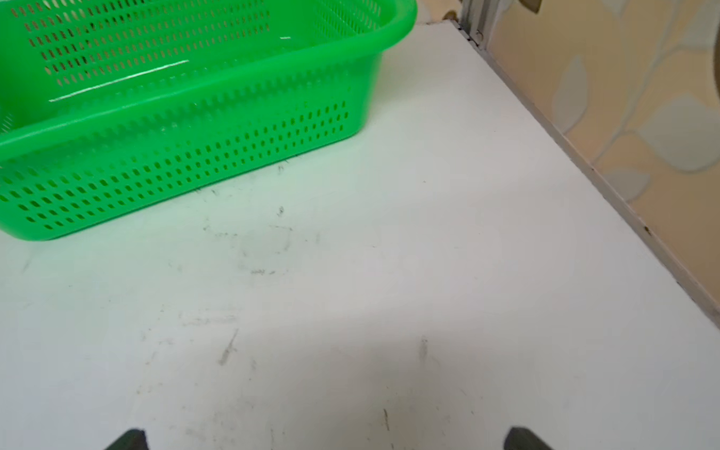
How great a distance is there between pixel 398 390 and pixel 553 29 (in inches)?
15.87

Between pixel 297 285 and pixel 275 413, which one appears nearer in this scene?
pixel 275 413

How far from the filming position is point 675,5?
0.30 m

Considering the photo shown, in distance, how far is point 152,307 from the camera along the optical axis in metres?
0.22

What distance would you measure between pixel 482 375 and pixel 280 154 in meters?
0.21

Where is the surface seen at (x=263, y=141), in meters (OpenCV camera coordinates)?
(-0.076, -0.060, 0.275)

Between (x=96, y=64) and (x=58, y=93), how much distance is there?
4.8 cm

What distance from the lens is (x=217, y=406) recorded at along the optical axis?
7.26 inches

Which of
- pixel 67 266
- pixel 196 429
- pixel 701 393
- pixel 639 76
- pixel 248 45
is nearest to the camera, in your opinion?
pixel 196 429

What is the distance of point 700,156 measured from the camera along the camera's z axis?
11.67 inches

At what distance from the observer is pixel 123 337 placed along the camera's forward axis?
0.20m

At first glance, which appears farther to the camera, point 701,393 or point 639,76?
point 639,76

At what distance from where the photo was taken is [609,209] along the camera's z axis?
0.930 feet

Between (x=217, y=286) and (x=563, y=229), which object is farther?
(x=563, y=229)

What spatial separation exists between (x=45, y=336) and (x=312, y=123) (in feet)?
0.74

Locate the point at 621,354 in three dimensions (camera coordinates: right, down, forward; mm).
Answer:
(145, 69, 214)

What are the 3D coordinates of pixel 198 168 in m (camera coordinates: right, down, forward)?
(-0.122, -0.039, 0.260)

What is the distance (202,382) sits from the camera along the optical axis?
0.19 metres

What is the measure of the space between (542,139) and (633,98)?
0.279 ft

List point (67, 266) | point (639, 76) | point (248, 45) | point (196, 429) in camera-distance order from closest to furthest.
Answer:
point (196, 429)
point (67, 266)
point (639, 76)
point (248, 45)

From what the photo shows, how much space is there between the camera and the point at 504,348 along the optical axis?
213 mm

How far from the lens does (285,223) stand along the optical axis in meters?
0.27

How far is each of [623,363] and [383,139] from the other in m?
0.23
